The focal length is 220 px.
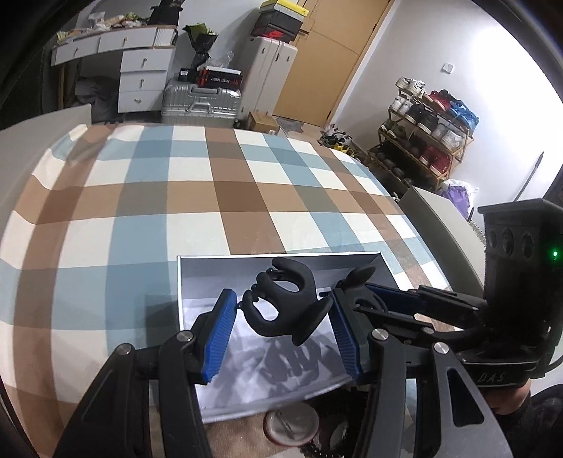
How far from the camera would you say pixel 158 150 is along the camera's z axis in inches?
11.25

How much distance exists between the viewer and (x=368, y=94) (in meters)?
1.736

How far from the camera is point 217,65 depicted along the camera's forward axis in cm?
108.9

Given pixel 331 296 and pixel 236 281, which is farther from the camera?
pixel 236 281

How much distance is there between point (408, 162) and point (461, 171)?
17.03 inches

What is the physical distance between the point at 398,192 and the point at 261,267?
5.103ft

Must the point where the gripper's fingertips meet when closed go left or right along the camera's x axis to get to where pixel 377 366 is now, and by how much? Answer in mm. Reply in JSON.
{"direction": "right", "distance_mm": 33}

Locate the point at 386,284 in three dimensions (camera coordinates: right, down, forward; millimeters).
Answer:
(100, 42, 190)

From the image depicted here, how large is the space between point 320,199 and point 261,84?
1346 millimetres

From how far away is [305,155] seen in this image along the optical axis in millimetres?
439

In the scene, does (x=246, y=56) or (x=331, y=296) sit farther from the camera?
(x=246, y=56)

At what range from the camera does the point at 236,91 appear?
1063mm

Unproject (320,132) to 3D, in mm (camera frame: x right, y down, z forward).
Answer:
(407, -1160, 2091)

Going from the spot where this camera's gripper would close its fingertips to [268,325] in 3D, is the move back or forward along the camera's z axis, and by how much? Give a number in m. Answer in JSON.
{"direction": "back", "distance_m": 0.022}

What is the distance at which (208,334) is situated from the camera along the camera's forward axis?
75 mm

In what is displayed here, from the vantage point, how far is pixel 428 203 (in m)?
0.439

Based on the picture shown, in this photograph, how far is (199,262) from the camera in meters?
0.131

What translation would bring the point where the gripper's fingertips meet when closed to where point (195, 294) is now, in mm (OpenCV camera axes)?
(-69, 7, 30)

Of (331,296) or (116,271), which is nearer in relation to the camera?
(331,296)

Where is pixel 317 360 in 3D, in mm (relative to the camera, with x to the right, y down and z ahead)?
(31, 105, 169)

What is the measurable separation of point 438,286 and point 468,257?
5.82 inches

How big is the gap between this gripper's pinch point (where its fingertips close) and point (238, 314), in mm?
63

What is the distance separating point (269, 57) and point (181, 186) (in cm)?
138.8

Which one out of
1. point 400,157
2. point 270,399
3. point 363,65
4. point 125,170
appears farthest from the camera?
point 363,65

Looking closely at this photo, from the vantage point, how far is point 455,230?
1.378 ft

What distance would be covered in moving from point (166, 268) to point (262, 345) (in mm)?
109

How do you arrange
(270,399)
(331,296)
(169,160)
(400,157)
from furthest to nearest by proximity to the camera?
(400,157), (169,160), (270,399), (331,296)
